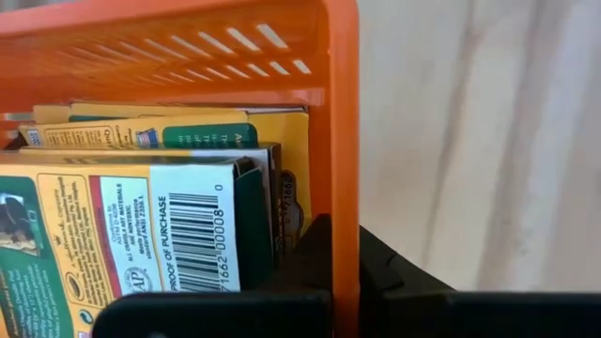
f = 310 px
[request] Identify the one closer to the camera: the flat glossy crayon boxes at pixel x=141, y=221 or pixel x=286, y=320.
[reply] pixel x=286, y=320
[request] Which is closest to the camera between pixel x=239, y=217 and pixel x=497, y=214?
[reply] pixel x=239, y=217
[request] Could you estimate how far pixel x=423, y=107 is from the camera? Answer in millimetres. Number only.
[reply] 267
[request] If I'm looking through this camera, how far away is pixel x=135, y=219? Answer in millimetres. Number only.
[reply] 103
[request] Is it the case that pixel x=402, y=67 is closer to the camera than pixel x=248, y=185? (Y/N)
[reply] N
